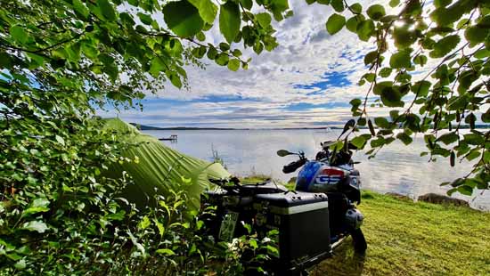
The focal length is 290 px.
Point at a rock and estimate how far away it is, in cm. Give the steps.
Position in the image: (442, 199)
Endpoints: (419, 197), (469, 204)
Span in pixels = √((469 − 419)² + (204 − 197)²) = 50 px
Real span ≈ 85.0 cm
Distance = focal length × real span ÷ span in pixels = 290 × 85.0 ÷ 50 = 493.0 cm
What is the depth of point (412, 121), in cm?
89.5
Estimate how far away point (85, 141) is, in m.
1.295
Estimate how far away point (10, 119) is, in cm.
107.2
